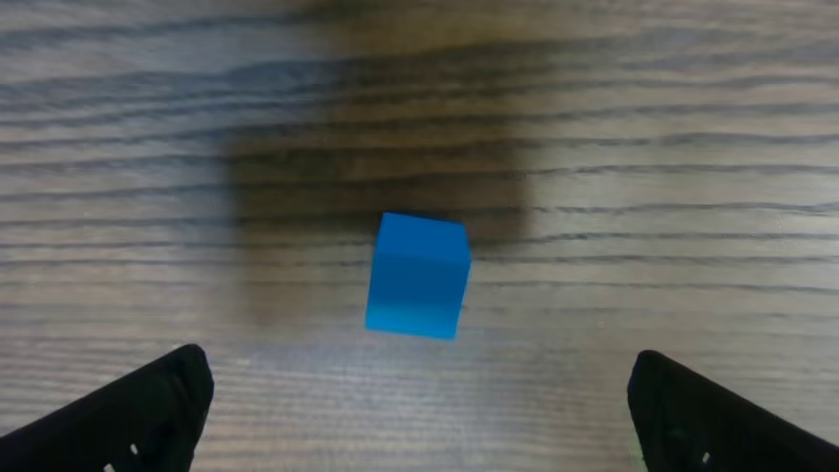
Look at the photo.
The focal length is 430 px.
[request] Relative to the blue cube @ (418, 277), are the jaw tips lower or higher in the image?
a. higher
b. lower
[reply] b
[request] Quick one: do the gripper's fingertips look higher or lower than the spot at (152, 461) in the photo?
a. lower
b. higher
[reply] b
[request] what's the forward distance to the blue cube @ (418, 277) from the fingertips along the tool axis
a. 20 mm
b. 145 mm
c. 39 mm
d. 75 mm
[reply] a
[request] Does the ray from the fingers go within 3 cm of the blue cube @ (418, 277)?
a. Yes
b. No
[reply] a
